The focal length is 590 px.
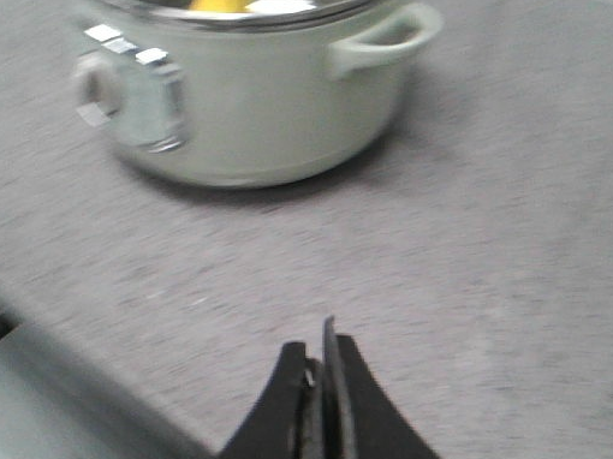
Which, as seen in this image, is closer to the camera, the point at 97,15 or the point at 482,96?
the point at 97,15

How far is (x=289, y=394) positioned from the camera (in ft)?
0.297

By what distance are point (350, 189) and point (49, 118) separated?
0.259 meters

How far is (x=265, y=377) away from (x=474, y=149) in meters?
0.261

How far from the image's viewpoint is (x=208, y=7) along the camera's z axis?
1.429 feet

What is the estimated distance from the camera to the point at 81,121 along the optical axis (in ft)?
1.614

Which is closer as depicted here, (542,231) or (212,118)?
(212,118)

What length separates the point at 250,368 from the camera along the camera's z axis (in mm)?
335

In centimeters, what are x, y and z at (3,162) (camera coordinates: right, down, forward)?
(-23.1, -5.1, 45.5)

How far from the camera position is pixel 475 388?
1.077 feet

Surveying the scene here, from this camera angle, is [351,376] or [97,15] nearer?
[351,376]

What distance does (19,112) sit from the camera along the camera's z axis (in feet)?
1.639

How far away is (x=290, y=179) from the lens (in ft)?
1.364

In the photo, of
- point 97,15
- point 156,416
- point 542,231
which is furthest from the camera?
point 542,231

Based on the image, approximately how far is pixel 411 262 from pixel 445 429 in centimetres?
11.5

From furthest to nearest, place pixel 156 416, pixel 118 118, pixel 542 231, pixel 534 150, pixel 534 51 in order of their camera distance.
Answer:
pixel 534 51, pixel 534 150, pixel 542 231, pixel 118 118, pixel 156 416

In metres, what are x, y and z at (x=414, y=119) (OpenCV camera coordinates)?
(0.092, -0.094, 0.505)

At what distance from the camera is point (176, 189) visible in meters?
0.437

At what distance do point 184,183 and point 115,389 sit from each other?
6.31 inches

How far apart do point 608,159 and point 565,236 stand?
0.341 feet

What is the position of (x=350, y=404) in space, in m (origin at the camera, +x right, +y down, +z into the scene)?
(0.006, 0.026, 0.087)

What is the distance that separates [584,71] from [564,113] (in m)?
0.081

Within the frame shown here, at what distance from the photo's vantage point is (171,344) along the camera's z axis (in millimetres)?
345
